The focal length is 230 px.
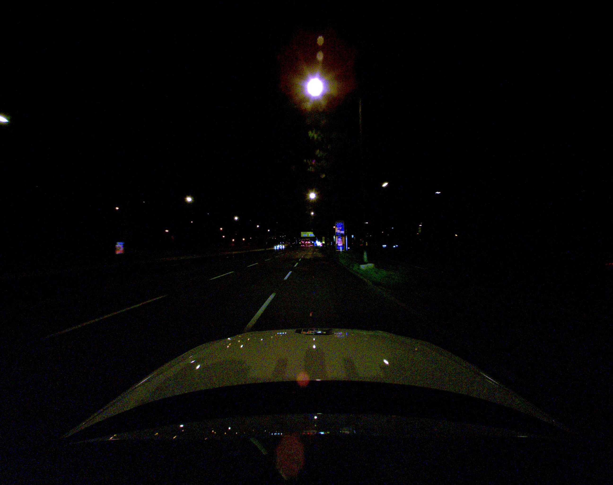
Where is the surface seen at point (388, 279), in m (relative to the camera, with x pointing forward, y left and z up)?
(8.36, -2.85, -1.37)

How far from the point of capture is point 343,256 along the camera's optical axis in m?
20.3

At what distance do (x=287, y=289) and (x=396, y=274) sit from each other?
4253mm

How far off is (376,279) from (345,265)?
6192mm

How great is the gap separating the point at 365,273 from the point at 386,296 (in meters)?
3.84

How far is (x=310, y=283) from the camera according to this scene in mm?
8780

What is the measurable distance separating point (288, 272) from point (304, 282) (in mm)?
3309

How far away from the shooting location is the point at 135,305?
5620mm

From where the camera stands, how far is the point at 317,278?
9983 mm

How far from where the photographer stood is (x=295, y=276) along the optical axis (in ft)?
35.3

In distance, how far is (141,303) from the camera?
5783mm

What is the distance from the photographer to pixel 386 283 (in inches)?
323

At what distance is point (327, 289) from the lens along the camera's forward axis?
24.9 ft

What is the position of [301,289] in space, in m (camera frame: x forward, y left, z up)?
(7.55, 0.30, -1.57)

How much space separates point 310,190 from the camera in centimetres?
1768

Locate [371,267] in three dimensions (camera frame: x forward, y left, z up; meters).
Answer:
(9.77, -2.58, -1.12)
